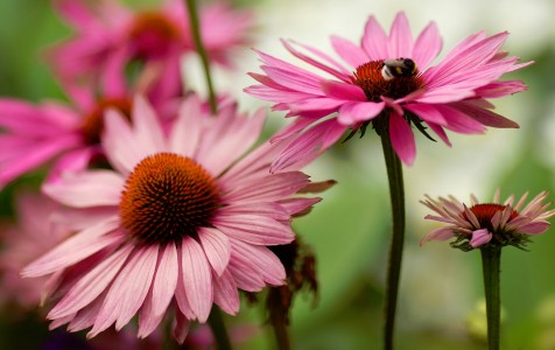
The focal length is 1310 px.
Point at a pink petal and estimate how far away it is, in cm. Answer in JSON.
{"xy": [76, 249], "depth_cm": 42.7}
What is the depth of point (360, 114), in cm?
35.7
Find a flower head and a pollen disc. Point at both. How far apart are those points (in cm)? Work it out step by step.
Flower head: at (170, 222), depth: about 43.3 cm
Pollen disc: at (167, 198), depth: about 44.1 cm
Difference across the image: about 0.8 cm
Depth difference = 44.1 - 43.3 = 0.8 cm
Straight-line distance = sqrt(difference across the image^2 + depth difference^2) = sqrt(0.8^2 + 0.8^2) = 1.1 cm
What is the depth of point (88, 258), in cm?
42.5
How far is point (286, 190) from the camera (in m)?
0.398
